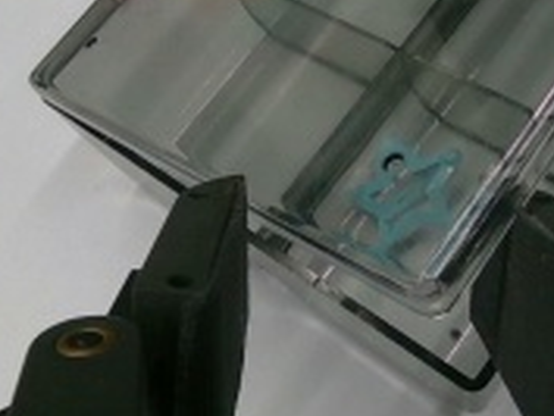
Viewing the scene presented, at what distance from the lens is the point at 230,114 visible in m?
0.205

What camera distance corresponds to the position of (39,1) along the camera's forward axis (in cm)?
25.2

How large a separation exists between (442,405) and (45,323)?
112 millimetres

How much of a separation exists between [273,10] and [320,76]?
2.3cm

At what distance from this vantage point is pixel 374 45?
0.568ft

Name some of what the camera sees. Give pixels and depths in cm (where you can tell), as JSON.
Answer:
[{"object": "box", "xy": [358, 7]}, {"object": "little", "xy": [411, 195], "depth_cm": 17.6}]

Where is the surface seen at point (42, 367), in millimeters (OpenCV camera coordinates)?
(-24, 16, 70)

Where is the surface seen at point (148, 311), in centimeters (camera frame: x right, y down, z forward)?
(-1.5, 1.2, 7.9)

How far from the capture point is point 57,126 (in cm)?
22.4

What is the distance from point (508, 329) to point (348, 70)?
0.115 metres

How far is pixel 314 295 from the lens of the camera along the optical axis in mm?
165

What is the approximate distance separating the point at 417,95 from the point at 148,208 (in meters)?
0.083

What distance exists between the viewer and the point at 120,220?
20.2 centimetres

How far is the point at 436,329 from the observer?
0.525 ft

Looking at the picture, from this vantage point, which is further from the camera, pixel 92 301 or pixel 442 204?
pixel 92 301

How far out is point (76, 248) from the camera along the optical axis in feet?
0.664

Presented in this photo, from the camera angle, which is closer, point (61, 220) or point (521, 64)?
point (521, 64)
